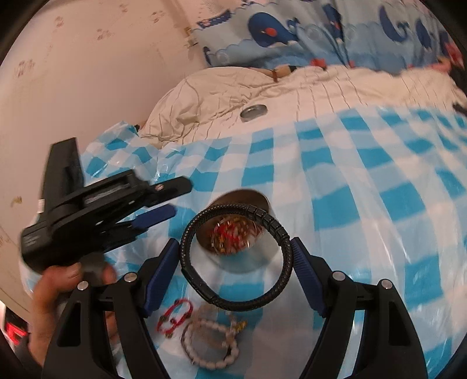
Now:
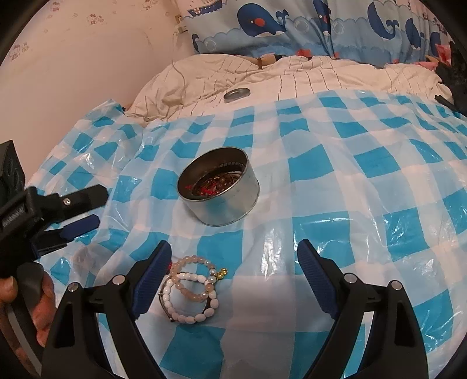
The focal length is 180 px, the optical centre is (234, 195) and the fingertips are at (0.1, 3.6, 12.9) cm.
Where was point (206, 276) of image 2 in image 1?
[227, 326]
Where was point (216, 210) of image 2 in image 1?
[236, 263]
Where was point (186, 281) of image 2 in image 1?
[207, 328]
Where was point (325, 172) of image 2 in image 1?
[350, 219]
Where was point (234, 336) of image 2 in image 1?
out of view
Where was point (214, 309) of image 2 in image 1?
[235, 358]
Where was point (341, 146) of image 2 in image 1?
[367, 181]
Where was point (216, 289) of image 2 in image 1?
[236, 340]
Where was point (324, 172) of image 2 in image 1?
[350, 219]
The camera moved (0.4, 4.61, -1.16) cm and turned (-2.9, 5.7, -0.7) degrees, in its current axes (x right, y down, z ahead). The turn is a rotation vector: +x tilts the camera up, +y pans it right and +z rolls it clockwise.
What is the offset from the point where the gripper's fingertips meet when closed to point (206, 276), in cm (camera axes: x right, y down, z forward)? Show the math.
In image 1: (227, 326)
Lens distortion: too large to triangulate
Depth ≈ 17.2 cm
Right of the camera ≈ -2.9 cm
Down from the camera ≈ 8.4 cm
Offset = (right, down, depth) - fingertips = (-2.9, 8.4, 17.2) - (0.1, 3.6, 12.9) = (-3.0, 4.8, 4.3) cm
Between the fingers? no
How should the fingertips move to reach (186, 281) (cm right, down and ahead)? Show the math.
In image 1: (207, 328)
Lens distortion: too large to triangulate
Depth ≈ 17.4 cm
Right of the camera ≈ -5.2 cm
Down from the camera ≈ 9.3 cm
Offset = (right, down, depth) - fingertips = (-5.2, 9.3, 17.4) - (0.1, 3.6, 12.9) = (-5.3, 5.7, 4.5) cm
Between the fingers? no
